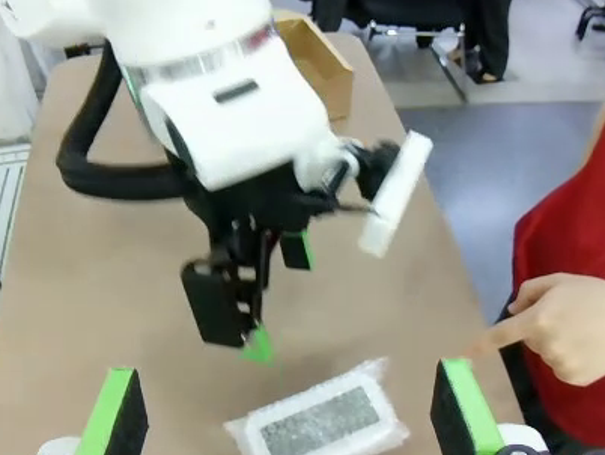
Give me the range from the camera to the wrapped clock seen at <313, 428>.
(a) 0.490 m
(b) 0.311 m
(a)
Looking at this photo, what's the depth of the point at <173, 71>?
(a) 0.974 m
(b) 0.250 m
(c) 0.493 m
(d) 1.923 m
(b)
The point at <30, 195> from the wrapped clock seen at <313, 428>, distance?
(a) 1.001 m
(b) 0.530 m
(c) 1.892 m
(b)
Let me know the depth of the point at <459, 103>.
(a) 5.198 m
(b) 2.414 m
(b)
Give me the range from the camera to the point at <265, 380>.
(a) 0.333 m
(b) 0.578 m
(b)
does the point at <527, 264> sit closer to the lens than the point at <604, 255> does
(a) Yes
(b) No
(b)
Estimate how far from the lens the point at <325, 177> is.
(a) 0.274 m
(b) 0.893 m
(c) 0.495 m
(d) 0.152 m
(a)
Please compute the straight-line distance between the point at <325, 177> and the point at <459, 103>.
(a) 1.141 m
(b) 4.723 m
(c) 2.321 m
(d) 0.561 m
(c)
